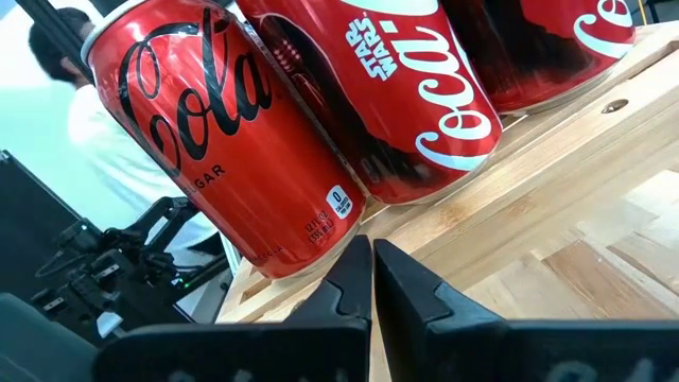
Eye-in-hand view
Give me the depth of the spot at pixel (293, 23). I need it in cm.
11.7cm from the camera.
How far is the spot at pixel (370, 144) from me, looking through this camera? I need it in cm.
The depth is 13.3cm.
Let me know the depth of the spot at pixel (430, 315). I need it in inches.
2.4in, roughly.
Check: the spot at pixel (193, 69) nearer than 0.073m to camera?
No
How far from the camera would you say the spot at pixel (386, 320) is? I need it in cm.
Roughly 8.4cm from the viewpoint.
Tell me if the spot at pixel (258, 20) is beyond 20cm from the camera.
No
